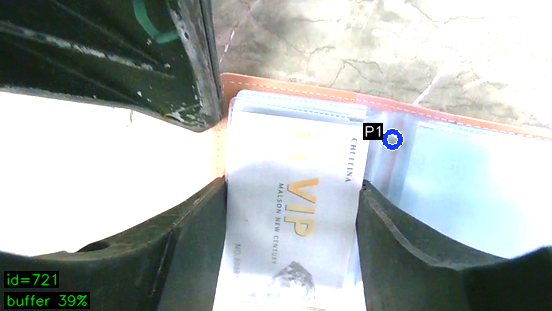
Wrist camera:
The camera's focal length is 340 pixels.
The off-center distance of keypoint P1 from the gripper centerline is 0.044 metres right.
